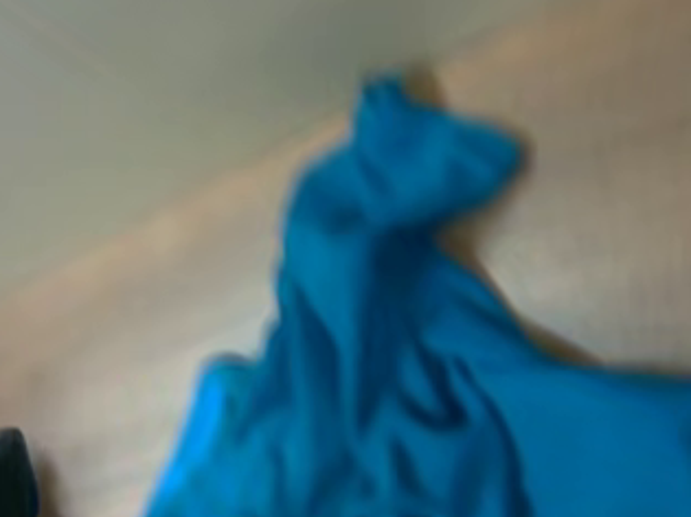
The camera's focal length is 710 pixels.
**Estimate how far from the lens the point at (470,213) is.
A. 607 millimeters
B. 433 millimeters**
B.

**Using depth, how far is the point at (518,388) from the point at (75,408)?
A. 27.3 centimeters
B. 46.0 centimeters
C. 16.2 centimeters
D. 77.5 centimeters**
B.

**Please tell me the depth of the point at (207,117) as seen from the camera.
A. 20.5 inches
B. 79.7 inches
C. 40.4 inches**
A.

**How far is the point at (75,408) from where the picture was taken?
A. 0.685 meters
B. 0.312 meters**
A.

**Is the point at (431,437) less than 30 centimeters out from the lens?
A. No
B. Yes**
A.

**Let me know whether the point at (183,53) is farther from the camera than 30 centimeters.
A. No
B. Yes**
B.

